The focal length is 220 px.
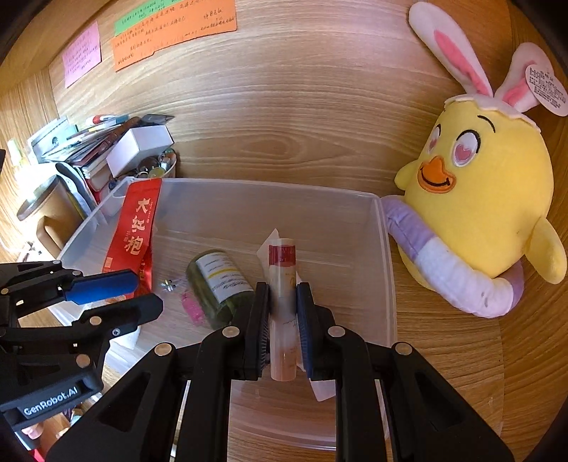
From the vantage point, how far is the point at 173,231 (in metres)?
0.238

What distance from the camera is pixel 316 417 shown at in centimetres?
11.2

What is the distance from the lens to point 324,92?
0.634ft

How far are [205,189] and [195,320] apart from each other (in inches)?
4.45

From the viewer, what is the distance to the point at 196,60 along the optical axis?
0.601 feet

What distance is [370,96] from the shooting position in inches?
7.16

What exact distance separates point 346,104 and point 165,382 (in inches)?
10.20

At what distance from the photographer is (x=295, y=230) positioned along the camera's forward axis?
7.67 inches

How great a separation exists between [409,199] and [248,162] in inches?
7.91

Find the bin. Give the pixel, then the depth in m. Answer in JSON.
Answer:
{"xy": [384, 267], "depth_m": 0.111}

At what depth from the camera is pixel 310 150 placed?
246 mm

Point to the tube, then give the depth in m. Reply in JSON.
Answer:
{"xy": [282, 284], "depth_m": 0.116}

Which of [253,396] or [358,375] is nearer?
[358,375]

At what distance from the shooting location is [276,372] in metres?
0.100

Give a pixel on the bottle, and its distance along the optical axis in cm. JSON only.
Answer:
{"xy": [220, 284], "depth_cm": 14.3}

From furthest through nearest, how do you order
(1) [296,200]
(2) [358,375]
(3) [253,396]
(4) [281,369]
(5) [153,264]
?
1. (5) [153,264]
2. (1) [296,200]
3. (3) [253,396]
4. (4) [281,369]
5. (2) [358,375]

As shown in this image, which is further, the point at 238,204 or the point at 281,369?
the point at 238,204

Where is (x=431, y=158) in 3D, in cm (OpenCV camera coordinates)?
(12.0, -6.1, 13.6)

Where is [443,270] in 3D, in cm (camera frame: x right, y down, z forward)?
(9.9, 2.1, 10.4)

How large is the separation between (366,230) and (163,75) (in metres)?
0.305
